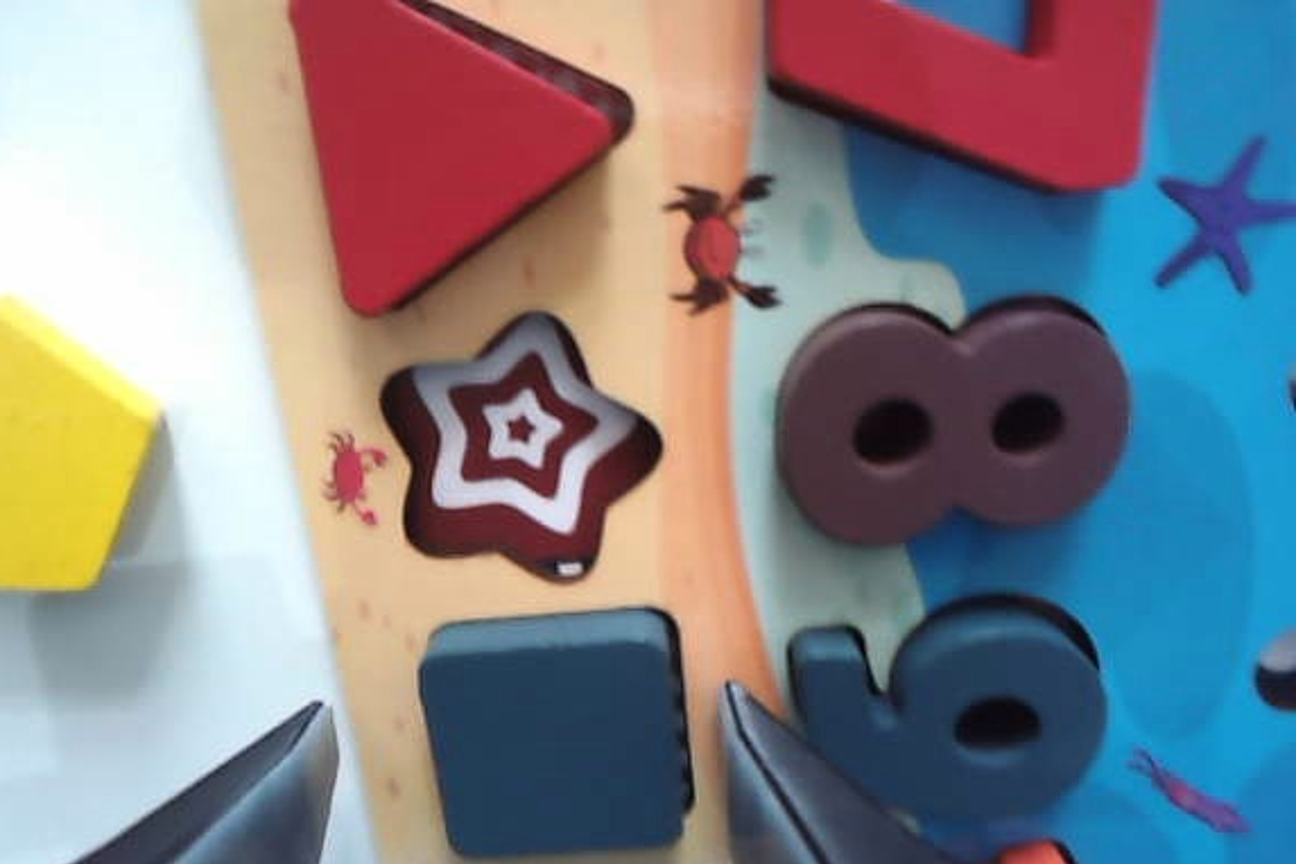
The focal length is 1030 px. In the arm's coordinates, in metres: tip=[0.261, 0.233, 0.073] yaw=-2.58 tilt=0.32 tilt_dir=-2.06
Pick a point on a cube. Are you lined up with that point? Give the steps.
Cube: pixel (557, 731)
Where the gripper would land: (524, 722)
Error right in the image ≈ 0.003 m
Error up in the image ≈ 0.001 m
Image right, in the arm's axes = (cos(yaw), sin(yaw)) = (cos(-2.58), sin(-2.58)) = (-0.846, -0.533)
Image up, in the arm's axes = (-sin(yaw), cos(yaw)) = (0.533, -0.846)
Move = error right × image right + error up × image up = 0.003 × (-0.846, -0.533) + 0.001 × (0.533, -0.846) = (-0.002, -0.002) m
Target = tip + move = (0.261, 0.233) + (-0.002, -0.002) = (0.259, 0.231) m
Distance to move = √((-0.002)² + (-0.002)²) = 0.003 m
Lined up (within 0.02 m)? 0.003 < 0.02, so yes
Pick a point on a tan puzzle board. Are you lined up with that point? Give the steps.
Tan puzzle board: pixel (358, 586)
Where the gripper would land: (524, 722)
Error right in the image ≈ -0.022 m
Error up in the image ≈ 0.016 m
Image right, in the arm's axes = (cos(yaw), sin(yaw)) = (cos(-2.58), sin(-2.58)) = (-0.846, -0.533)
Image up, in the arm's axes = (-sin(yaw), cos(yaw)) = (0.533, -0.846)
Move = error right × image right + error up × image up = -0.022 × (-0.846, -0.533) + 0.016 × (0.533, -0.846) = (0.027, -0.002) m
Target = tip + move = (0.261, 0.233) + (0.027, -0.002) = (0.288, 0.231) m
Distance to move = √(0.027² + (-0.002)²) = 0.027 m
Lined up (within 0.02 m)? 0.027 ≥ 0.02, so no
